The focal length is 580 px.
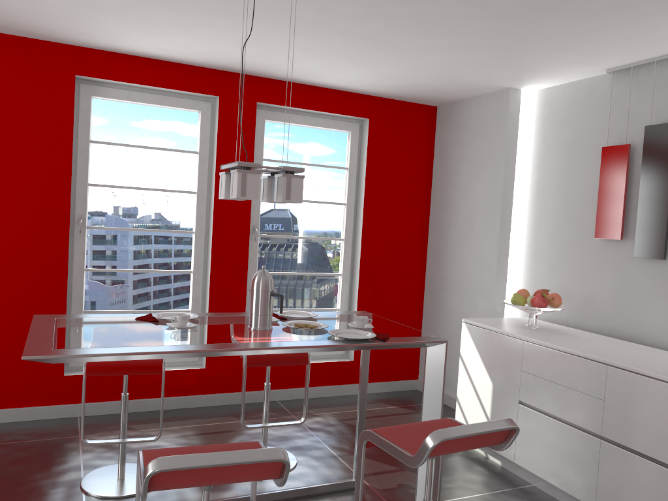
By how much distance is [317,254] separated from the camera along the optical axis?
499 cm

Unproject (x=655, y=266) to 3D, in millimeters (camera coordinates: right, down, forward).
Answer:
(1939, 96, 3491)

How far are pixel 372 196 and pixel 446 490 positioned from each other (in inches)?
99.5

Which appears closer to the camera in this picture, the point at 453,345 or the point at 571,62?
the point at 571,62

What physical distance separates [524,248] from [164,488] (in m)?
3.55

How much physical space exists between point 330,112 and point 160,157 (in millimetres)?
1421

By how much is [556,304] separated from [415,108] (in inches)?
88.6

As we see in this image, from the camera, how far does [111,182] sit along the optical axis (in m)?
4.25

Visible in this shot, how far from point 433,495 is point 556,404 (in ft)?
3.98

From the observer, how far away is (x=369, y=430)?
7.06 feet

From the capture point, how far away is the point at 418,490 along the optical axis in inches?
107

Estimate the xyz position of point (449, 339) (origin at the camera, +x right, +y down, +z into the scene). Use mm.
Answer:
(992, 763, 4957)

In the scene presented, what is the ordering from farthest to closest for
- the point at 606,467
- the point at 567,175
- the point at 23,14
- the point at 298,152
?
1. the point at 298,152
2. the point at 567,175
3. the point at 23,14
4. the point at 606,467

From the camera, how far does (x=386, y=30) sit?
129 inches

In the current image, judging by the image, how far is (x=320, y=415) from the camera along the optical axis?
4.47 m

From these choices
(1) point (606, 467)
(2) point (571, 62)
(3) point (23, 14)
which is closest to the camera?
(1) point (606, 467)

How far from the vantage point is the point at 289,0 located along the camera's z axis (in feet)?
9.55

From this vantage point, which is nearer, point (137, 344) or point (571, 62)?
point (137, 344)

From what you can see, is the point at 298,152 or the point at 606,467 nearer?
the point at 606,467

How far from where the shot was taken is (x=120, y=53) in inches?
161

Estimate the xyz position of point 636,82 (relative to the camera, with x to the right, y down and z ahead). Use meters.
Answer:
(1.91, -1.06, 3.65)

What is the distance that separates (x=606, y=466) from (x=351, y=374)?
2446 millimetres

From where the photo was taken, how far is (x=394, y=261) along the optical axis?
17.0 ft
